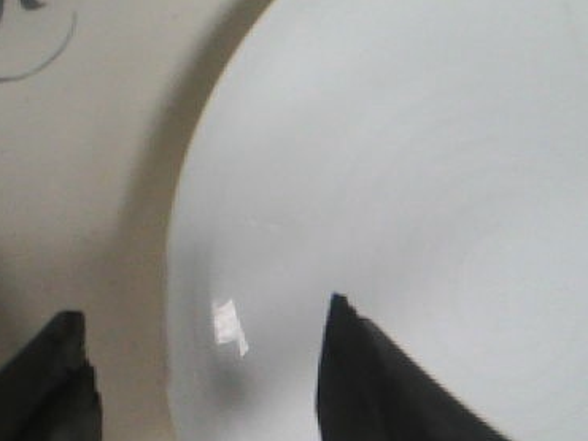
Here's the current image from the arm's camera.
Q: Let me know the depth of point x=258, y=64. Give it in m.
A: Roughly 0.160 m.
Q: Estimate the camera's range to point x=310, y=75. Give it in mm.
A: Its depth is about 175 mm.
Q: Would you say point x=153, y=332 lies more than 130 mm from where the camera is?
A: yes
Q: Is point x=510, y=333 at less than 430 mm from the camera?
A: yes
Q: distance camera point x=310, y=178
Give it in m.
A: Approximately 0.180 m.
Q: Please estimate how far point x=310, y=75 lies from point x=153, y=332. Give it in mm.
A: It's about 67 mm.
